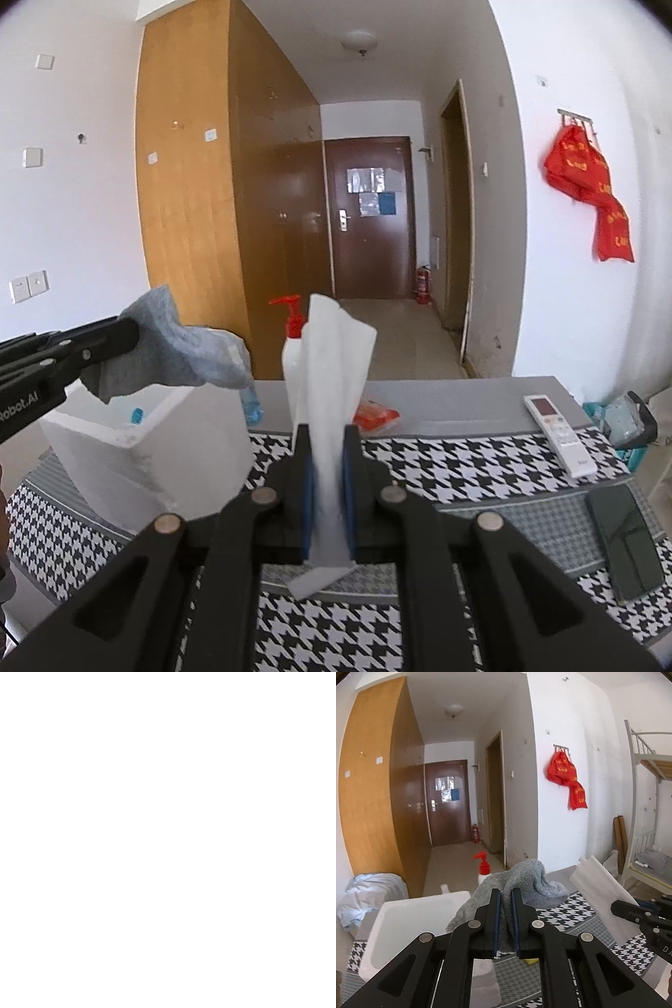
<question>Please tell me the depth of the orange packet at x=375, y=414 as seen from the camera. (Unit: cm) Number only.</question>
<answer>43.4</answer>
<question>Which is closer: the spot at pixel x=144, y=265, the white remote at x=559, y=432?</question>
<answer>white remote at x=559, y=432</answer>
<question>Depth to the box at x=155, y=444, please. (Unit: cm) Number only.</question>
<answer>20.5</answer>
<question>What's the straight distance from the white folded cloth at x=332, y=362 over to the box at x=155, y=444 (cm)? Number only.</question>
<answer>17.6</answer>
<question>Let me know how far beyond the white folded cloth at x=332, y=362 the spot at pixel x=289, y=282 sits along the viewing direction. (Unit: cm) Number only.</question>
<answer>204.9</answer>
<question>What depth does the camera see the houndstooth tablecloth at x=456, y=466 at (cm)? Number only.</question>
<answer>35.6</answer>
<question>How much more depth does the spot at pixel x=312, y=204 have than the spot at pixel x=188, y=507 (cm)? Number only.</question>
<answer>262.5</answer>
